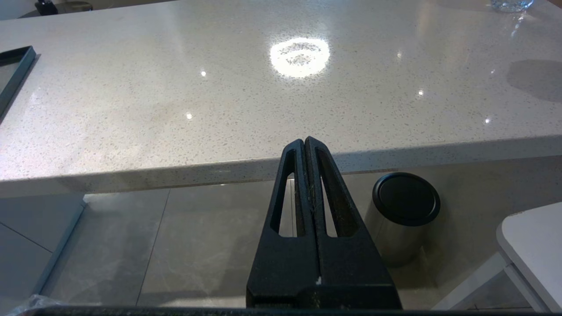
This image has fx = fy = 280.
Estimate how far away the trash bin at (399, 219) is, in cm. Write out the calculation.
Real size: about 17.8 cm
Edge pixels: (371, 205), (425, 232)
Size in the image = sqrt((425 - 371)^2 + (232 - 205)^2) = 60 px
Depth = focal length * real size / size in the image = 280 * 17.8 / 60 = 83.1 cm
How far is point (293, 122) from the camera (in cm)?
37.5
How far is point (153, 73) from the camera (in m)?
0.50
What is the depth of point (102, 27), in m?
0.67
